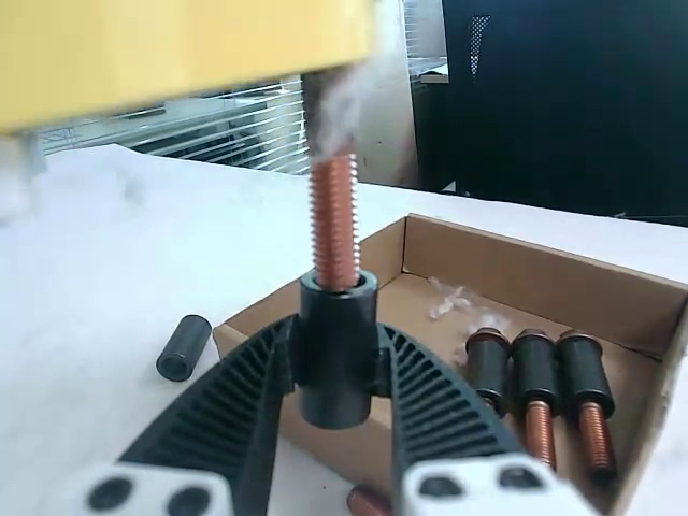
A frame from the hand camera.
The camera is separated from pixel <402, 421> by 9 cm.
The black sleeve at <337, 371> sits 12 cm from the camera.
The direct distance between the black sleeve at <337, 371> and pixel <589, 114> works out to 63 cm.
The picture puts pixel <589, 114> at a depth of 63 cm.
Along the camera's viewing axis, pixel <646, 287> is 23 cm out.
